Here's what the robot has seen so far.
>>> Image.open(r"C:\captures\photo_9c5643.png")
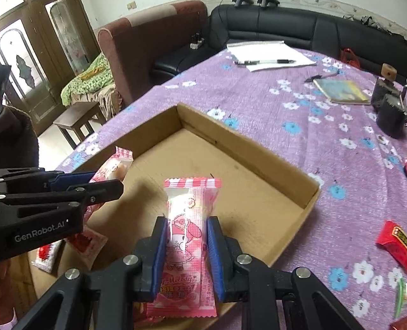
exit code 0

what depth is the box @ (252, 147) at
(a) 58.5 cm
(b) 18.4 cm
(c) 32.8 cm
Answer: b
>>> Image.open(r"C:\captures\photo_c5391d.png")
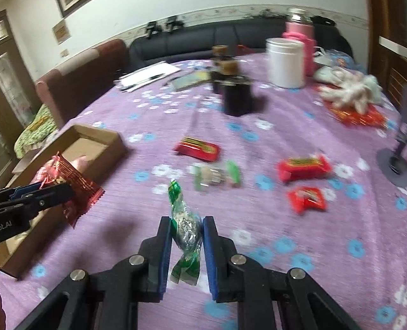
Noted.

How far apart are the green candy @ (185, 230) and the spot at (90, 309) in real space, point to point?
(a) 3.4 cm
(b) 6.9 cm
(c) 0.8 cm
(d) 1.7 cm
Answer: b
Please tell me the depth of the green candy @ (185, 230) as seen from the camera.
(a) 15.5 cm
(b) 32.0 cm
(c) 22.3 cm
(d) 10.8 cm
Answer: d
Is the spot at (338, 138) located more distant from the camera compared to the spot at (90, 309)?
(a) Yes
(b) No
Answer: a
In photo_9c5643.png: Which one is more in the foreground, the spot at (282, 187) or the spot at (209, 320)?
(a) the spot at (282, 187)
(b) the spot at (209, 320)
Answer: b
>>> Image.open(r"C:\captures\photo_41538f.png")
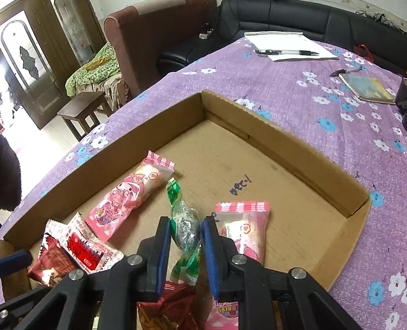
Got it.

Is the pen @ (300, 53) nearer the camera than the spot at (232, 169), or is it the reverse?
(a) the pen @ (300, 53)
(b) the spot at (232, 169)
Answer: b
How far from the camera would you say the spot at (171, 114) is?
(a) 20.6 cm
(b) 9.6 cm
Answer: a
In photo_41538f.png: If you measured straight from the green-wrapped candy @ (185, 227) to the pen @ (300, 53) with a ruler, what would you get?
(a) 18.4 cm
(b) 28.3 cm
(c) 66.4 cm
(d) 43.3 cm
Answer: d
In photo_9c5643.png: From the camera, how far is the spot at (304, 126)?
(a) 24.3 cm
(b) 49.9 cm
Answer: a
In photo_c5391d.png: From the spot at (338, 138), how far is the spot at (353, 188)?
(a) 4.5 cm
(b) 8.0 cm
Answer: b
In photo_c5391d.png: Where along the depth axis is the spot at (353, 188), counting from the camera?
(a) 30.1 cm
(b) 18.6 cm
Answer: b
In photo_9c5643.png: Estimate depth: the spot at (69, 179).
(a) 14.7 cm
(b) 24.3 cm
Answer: a
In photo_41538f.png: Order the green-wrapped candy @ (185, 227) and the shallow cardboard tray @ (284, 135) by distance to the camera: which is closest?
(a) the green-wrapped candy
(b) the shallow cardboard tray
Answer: a
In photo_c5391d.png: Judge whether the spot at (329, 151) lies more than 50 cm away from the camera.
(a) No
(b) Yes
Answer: a
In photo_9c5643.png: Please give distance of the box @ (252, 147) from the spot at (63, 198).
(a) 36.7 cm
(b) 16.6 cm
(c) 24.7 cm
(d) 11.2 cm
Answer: b
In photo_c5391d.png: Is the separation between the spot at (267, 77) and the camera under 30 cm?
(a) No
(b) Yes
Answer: a
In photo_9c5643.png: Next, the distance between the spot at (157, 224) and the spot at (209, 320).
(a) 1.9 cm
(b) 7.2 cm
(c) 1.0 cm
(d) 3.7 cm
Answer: b
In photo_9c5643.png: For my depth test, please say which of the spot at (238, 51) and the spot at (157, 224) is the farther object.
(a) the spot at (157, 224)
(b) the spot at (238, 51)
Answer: b
